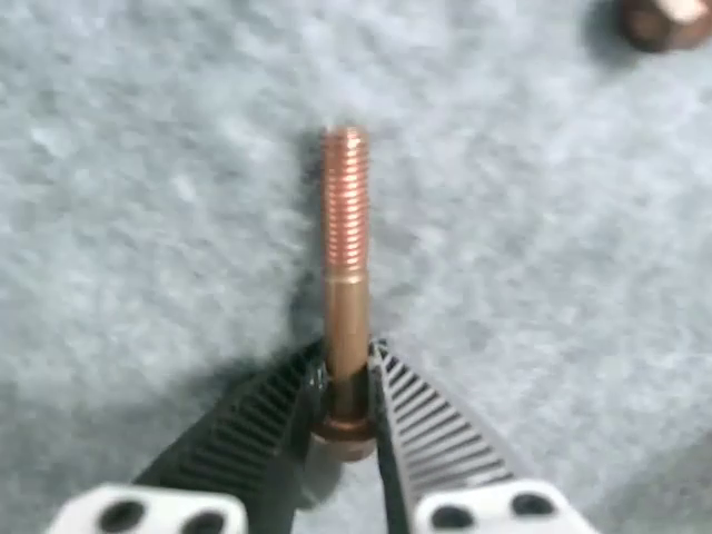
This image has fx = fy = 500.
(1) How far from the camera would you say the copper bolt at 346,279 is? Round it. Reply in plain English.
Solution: The range from the camera to the copper bolt at 346,279 is 12 centimetres.
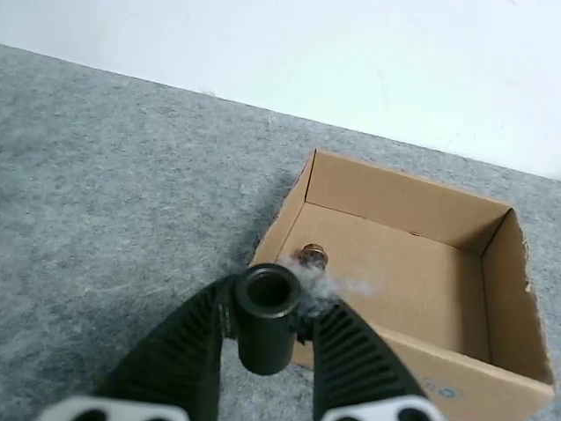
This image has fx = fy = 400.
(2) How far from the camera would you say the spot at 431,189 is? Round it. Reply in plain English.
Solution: The range from the camera to the spot at 431,189 is 30 centimetres.
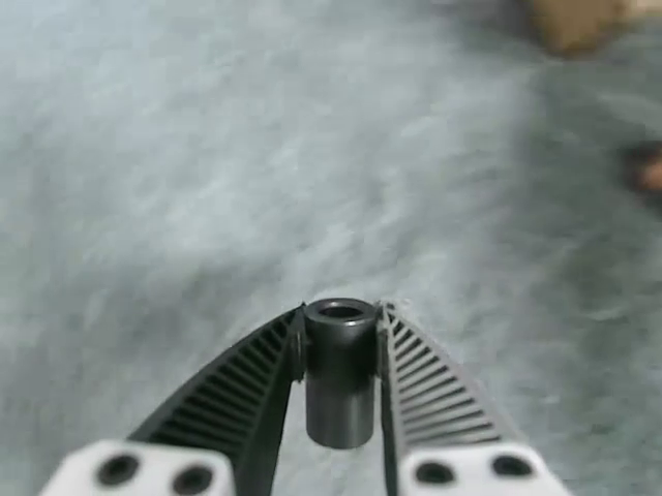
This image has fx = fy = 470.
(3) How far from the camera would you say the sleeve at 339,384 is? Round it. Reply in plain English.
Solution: The range from the camera to the sleeve at 339,384 is 13 centimetres.
